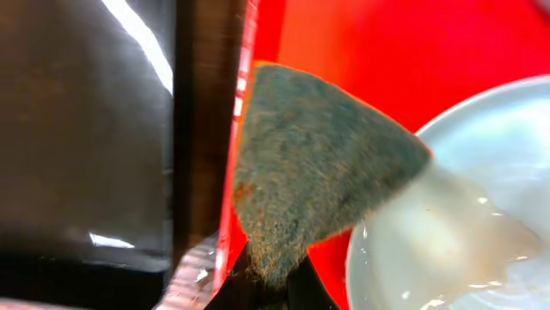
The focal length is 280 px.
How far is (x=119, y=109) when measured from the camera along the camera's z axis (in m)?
0.169

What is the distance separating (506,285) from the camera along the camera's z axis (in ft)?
0.490

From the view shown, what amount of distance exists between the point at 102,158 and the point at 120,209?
35mm

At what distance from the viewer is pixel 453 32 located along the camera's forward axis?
0.142 m

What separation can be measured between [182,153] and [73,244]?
3.96 inches

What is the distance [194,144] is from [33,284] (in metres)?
0.153

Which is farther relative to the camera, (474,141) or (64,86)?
(64,86)

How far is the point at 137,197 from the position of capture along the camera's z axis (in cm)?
17.5

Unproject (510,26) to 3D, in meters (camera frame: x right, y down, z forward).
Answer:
(0.117, -0.065, 0.138)

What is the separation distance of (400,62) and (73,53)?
0.629 ft

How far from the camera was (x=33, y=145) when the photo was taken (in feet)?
0.588

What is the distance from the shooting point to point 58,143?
0.177 metres

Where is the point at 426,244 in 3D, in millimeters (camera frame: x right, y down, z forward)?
(82, 48, 151)

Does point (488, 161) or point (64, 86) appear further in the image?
point (64, 86)

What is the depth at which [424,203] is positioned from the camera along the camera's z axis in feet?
0.488

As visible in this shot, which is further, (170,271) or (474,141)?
(170,271)

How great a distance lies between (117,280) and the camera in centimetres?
18.2
